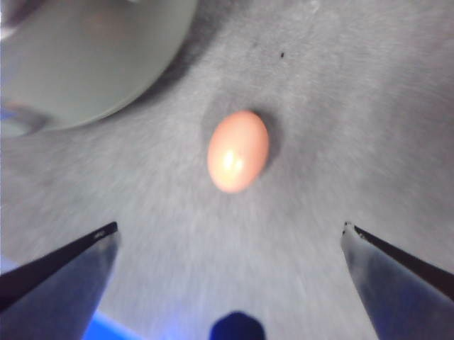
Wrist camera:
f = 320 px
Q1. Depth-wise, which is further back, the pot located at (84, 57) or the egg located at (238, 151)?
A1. The egg

